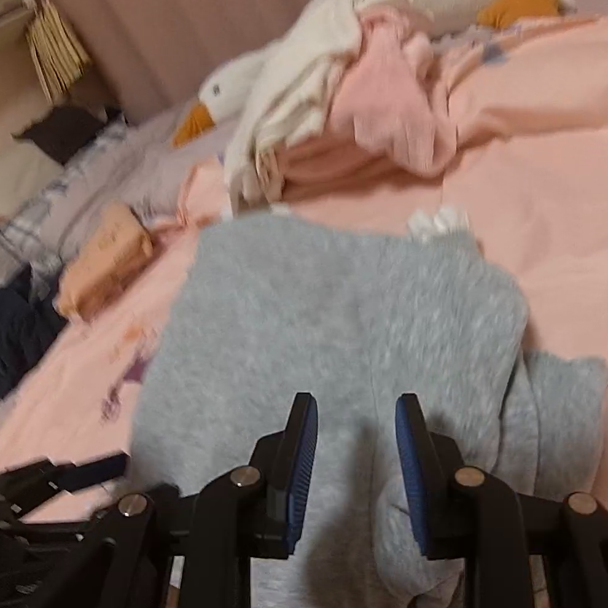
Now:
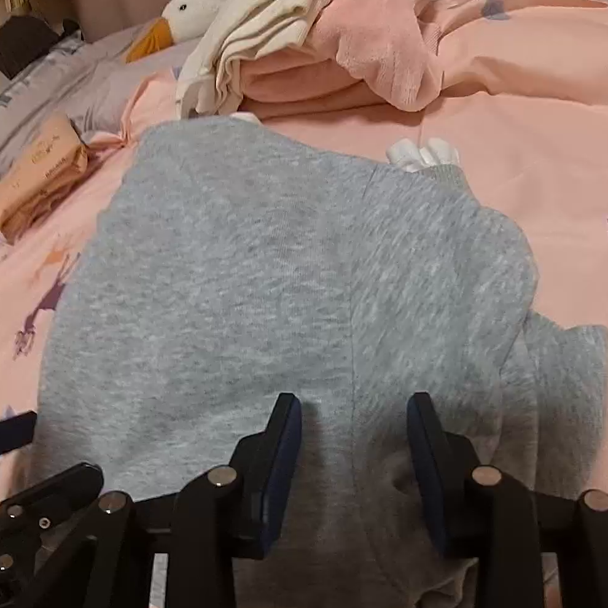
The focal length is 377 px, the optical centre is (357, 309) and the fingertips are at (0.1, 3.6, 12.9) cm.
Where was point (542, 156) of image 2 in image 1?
[553, 196]
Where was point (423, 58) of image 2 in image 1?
[431, 123]
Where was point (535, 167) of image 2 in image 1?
[545, 210]
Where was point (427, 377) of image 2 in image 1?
[438, 407]
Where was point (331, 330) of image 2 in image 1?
[355, 377]
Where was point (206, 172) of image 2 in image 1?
[253, 262]
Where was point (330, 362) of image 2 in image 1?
[356, 404]
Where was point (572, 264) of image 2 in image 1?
[578, 300]
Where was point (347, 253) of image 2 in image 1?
[365, 314]
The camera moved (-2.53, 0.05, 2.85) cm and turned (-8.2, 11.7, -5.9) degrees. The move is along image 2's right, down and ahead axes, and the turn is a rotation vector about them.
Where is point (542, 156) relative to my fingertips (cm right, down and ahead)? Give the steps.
In image 1: (553, 196)
Lens distortion: significant, but it mostly cancels in the depth
With the camera's turn undone = (553, 196) rotated by (8.2, -11.7, 5.9) degrees = (483, 163)
Shift in x = 483 − 542 = -59 px
Pixels from centre = 483 − 357 = 126 px
Depth = (focal length × move right − pixels from centre × move ahead) ÷ shift = (377 × (-2.53) − 126 × 2.85) ÷ (-59) = (-953.81 − 359.1) ÷ (-59) = -1312.91 ÷ (-59) = 22.3 cm
Right of the camera ≈ 12.9 cm
Down from the camera ≈ -10.6 cm
Offset = (right, down, depth) − fingertips = (12.9, -10.6, 22.3) − (0.1, 3.6, 12.9) = (12.8, -14.2, 9.4) cm
Would closing now pinch that exact spot? no
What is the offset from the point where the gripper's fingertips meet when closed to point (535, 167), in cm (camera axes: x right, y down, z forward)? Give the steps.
In image 1: (545, 210)
Lens distortion: significant, but it mostly cancels in the depth
With the camera's turn undone = (545, 210) rotated by (8.2, -11.7, 5.9) degrees = (474, 176)
Shift in x = 474 − 535 = -61 px
Pixels from centre = 474 − 357 = 117 px
Depth = (focal length × move right − pixels from centre × move ahead) ÷ shift = (377 × (-2.53) − 117 × 2.85) ÷ (-61) = (-953.81 − 333.45) ÷ (-61) = -1287.26 ÷ (-61) = 21.1 cm
Right of the camera ≈ 11.5 cm
Down from the camera ≈ -9.2 cm
Offset = (right, down, depth) − fingertips = (11.5, -9.2, 21.1) − (0.1, 3.6, 12.9) = (11.4, -12.8, 8.2) cm
Would closing now pinch that exact spot? no
